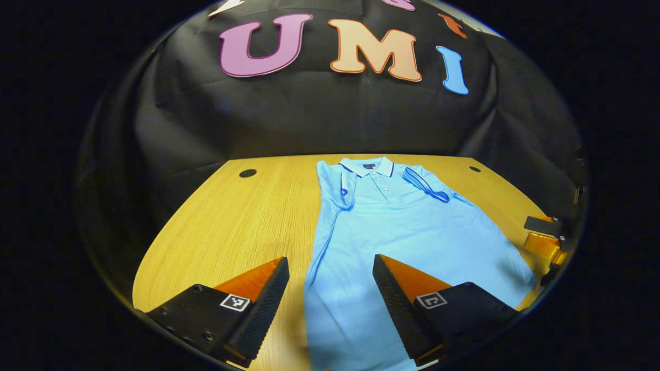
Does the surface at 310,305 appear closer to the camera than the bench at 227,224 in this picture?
yes

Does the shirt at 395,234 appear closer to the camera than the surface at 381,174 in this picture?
yes

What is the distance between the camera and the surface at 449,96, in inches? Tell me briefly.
The estimated depth of the surface at 449,96 from the camera is 18.8 inches.

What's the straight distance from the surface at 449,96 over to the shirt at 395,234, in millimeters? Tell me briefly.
The surface at 449,96 and the shirt at 395,234 sit about 663 millimeters from each other.

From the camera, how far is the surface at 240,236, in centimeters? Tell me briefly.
The depth of the surface at 240,236 is 25.9 centimeters.

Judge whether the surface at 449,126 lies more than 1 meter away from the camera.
no

